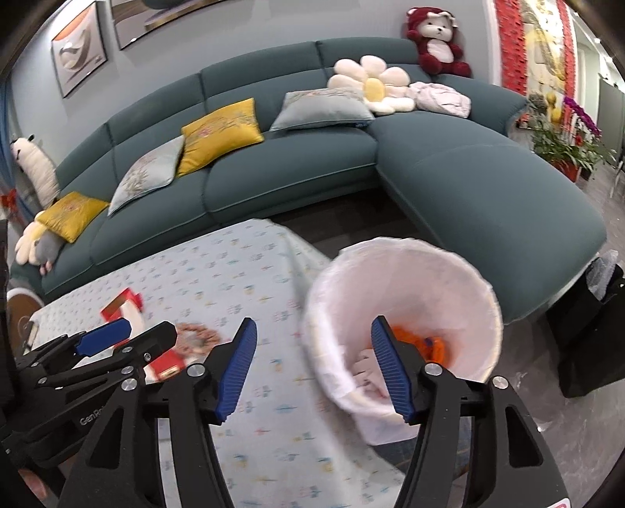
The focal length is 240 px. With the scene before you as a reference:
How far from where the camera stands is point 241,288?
37.7 cm

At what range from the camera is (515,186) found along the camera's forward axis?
47.7 cm

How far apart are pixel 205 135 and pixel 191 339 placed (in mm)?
991

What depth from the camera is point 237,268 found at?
411 mm

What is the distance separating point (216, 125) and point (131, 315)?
3.139 feet

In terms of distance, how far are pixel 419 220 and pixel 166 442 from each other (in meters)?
0.749

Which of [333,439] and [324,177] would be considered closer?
[333,439]

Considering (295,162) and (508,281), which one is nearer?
(508,281)

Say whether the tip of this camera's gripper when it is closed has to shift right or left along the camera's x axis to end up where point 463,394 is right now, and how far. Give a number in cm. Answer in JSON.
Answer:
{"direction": "right", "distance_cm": 5.2}

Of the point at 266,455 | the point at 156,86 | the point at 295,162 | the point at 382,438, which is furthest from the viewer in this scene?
the point at 156,86

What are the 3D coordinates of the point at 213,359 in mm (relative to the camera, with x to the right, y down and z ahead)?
(-40, 38, 84)

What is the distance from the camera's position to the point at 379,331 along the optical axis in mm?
108

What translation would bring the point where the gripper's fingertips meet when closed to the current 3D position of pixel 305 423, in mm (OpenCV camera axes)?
(-10, 140, 96)

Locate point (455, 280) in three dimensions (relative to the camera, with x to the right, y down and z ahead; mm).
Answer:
(213, 27, 319)

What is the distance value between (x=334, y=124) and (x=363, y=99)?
25.9 cm

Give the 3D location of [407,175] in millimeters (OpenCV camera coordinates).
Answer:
(289, -269, 675)

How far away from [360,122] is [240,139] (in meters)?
0.531

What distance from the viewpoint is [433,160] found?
625 millimetres

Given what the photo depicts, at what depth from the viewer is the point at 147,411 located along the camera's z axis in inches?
2.36

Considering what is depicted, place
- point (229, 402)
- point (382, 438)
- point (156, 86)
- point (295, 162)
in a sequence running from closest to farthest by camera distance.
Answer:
point (229, 402) < point (382, 438) < point (295, 162) < point (156, 86)

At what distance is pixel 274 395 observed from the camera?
25.3cm

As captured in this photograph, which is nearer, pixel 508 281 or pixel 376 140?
pixel 508 281

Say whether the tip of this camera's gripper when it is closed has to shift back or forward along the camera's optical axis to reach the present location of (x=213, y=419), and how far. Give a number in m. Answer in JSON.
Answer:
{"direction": "back", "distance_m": 0.066}

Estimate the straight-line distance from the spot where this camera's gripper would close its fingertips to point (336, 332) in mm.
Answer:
259

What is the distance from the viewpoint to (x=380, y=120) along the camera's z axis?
0.955 m

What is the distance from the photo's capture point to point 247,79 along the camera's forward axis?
105.9cm

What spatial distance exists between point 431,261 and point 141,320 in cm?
51.7
